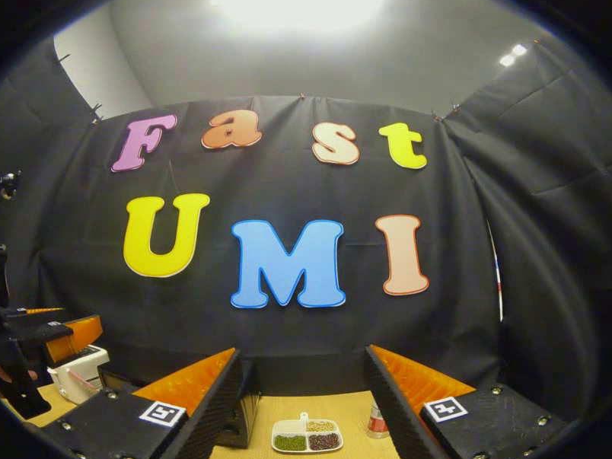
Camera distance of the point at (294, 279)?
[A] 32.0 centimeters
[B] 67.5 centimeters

[B]

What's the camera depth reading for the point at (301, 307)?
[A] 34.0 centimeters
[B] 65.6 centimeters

[B]

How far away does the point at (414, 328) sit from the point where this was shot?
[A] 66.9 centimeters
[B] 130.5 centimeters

[A]

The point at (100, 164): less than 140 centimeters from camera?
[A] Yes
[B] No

[A]

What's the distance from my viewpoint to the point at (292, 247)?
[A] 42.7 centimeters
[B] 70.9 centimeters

[B]

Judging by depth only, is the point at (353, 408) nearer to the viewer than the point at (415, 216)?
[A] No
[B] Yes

[B]

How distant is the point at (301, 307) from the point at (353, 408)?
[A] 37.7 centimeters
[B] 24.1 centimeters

[A]

